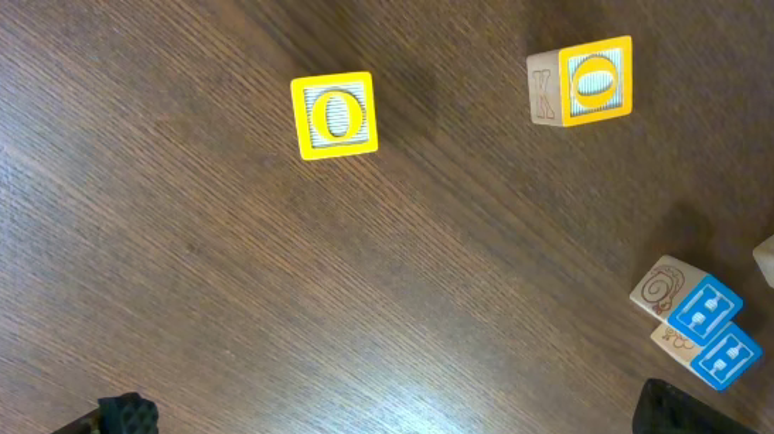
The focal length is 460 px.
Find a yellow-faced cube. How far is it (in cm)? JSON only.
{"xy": [580, 75], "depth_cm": 18.1}
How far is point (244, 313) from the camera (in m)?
0.230
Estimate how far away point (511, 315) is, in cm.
24.7
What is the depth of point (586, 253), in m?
0.241
